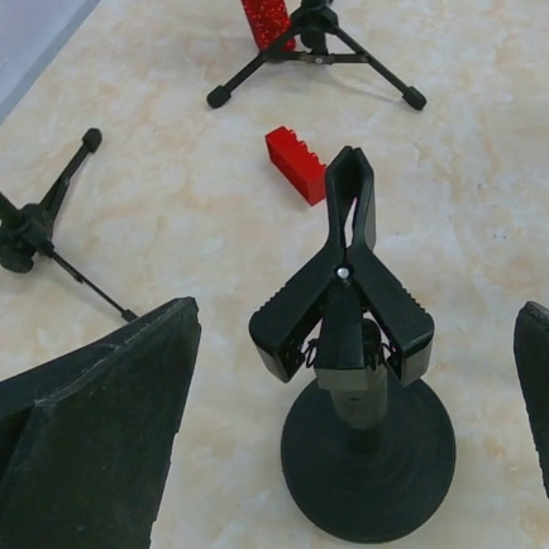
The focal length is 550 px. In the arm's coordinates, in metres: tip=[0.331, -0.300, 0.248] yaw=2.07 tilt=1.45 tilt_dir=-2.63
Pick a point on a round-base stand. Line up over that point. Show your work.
Round-base stand: pixel (370, 491)
Going straight down, the gripper lands at: (352, 324)
Gap right in the image ≈ -0.011 m, ignoring height (the point only appears right of the landing spot because of the viewpoint)
Gap up in the image ≈ -0.011 m
Image right, in the arm's axes = (cos(yaw), sin(yaw)) = (cos(2.07), sin(2.07)) = (-0.479, 0.878)
Image up, in the arm's axes = (-sin(yaw), cos(yaw)) = (-0.878, -0.479)
Move = gap right · image right + gap up · image up = -0.011 · (-0.479, 0.878) + (-0.011) · (-0.878, -0.479) = (0.015, -0.004) m
Target = tip + move = (0.331, -0.300) + (0.015, -0.004) = (0.346, -0.304) m
Distance to move = √(0.015² + (-0.004)²) = 0.016 m
Lined up to begin with (within 0.02 m)? 0.016 < 0.02, so yes
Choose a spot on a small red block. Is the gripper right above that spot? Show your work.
Small red block: pixel (295, 160)
Going straight down, the gripper lands at: (352, 324)
Gap right in the image ≈ -0.065 m
Gap up in the image ≈ 0.231 m
Image right, in the arm's axes = (cos(yaw), sin(yaw)) = (cos(2.07), sin(2.07)) = (-0.479, 0.878)
Image up, in the arm's axes = (-sin(yaw), cos(yaw)) = (-0.878, -0.479)
Move = gap right · image right + gap up · image up = -0.065 · (-0.479, 0.878) + 0.231 · (-0.878, -0.479) = (-0.172, -0.168) m
Target = tip + move = (0.331, -0.300) + (-0.172, -0.168) = (0.159, -0.468) m
Distance to move = √((-0.172)² + (-0.168)²) = 0.240 m
Lined up (within 0.02 m)? 0.240 ≥ 0.02, so no
